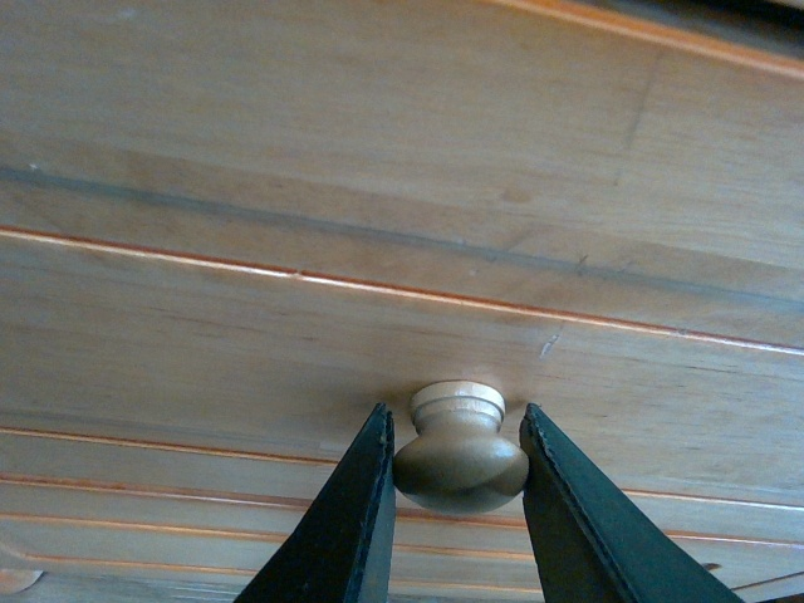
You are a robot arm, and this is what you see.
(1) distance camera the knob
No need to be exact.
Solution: about 0.08 meters
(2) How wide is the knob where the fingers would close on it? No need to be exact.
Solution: about 0.02 meters
